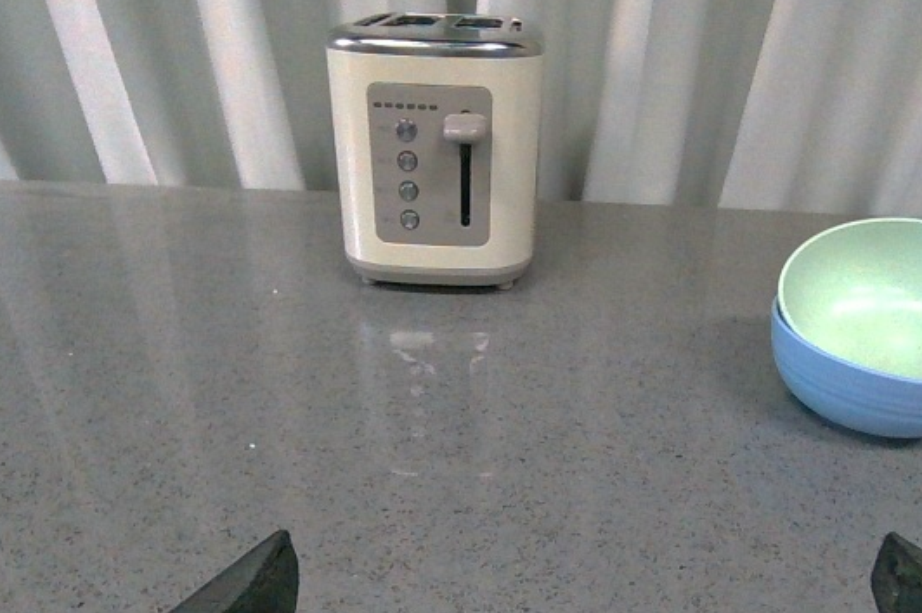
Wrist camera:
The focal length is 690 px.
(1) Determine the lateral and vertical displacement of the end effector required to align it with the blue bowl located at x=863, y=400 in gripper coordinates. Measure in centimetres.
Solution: To line the gripper up with the blue bowl located at x=863, y=400 in its own frame, it should move 17.4 centimetres to the right and 10.5 centimetres down.
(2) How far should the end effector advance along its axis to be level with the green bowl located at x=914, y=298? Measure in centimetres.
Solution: Something like 33.3 centimetres.
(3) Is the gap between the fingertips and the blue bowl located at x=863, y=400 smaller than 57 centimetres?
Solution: Yes.
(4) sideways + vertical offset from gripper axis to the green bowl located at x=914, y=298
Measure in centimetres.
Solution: You'd move 24.4 centimetres to the right and 8.5 centimetres down.
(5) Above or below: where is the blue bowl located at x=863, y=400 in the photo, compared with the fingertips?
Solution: The blue bowl located at x=863, y=400 appears above the fingertips in the photo.
